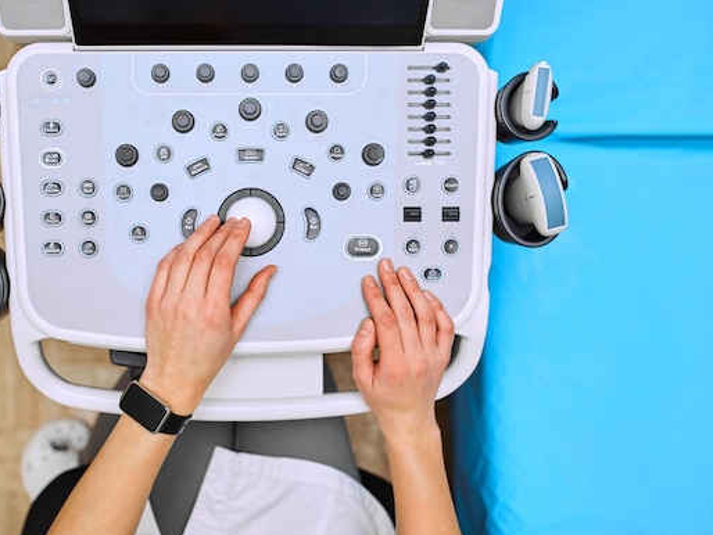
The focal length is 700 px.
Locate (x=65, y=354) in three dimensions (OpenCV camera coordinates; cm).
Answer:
(-56, 17, 135)

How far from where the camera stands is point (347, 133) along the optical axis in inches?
30.1

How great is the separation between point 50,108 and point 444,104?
423mm

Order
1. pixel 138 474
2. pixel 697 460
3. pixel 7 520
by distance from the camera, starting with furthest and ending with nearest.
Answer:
pixel 7 520 > pixel 697 460 > pixel 138 474

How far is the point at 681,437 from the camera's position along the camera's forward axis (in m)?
0.90

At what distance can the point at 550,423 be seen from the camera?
906mm

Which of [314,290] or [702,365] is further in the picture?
[702,365]

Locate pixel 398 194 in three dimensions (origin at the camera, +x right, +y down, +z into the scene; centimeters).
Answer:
(5, -8, 77)

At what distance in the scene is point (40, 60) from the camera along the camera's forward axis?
2.44ft

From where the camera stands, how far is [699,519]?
0.89 metres

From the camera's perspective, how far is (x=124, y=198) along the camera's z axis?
0.75 m

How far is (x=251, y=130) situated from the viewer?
0.76 m

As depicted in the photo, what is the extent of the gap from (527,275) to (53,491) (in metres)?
0.69

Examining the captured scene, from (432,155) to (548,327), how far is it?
299 mm

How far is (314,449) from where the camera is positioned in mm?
951

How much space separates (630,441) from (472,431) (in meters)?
0.21

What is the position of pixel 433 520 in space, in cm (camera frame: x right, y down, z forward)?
(8, 27, 74)

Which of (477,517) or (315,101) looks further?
(477,517)

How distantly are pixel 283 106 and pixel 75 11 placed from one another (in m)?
0.23

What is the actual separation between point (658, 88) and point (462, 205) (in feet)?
1.20

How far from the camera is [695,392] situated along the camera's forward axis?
904mm

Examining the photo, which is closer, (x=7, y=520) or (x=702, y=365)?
(x=702, y=365)

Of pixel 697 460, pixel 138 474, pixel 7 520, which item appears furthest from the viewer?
pixel 7 520
